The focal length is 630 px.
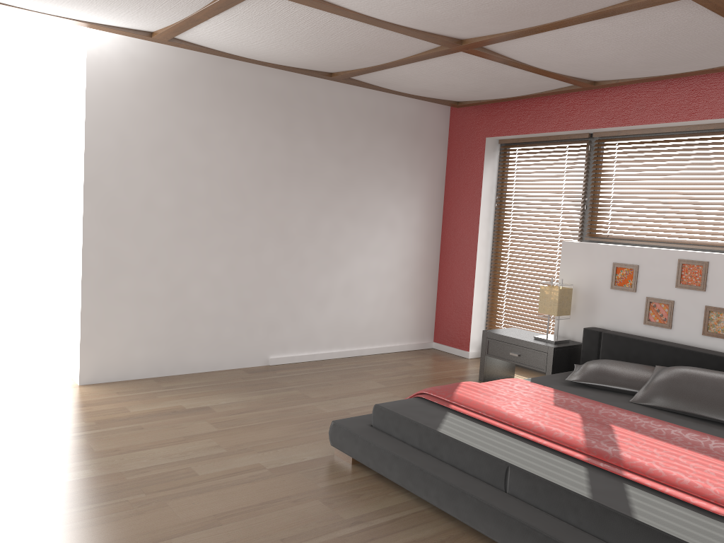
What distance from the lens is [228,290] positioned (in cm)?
500

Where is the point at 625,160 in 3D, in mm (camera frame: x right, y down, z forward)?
(2084, -881, 4961)

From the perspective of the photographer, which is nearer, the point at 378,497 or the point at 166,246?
the point at 378,497

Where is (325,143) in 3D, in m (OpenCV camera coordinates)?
(-0.31, -1.10, 5.40)

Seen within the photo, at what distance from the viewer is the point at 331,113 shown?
540 centimetres

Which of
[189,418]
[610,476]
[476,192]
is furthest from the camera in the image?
[476,192]

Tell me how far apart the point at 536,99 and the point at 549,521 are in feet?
13.0

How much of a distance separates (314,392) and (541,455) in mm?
2148

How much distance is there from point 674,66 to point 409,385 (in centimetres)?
287

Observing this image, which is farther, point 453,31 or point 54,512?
point 453,31

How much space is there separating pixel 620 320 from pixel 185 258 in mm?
3303

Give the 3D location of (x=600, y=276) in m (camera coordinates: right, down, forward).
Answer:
(1.83, 0.04, 4.81)

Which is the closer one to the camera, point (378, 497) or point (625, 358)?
point (378, 497)

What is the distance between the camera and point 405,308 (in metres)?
6.15

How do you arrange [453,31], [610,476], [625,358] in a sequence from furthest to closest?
[625,358] > [453,31] > [610,476]

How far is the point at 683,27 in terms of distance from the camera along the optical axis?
3.18 metres

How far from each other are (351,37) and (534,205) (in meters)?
2.72

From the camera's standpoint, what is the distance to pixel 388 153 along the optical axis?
5.82 m

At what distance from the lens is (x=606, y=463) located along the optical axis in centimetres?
264

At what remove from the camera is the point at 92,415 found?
380cm

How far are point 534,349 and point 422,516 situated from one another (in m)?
2.31

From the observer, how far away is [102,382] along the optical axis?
4.48 metres

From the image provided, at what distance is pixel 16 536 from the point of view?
2398 mm
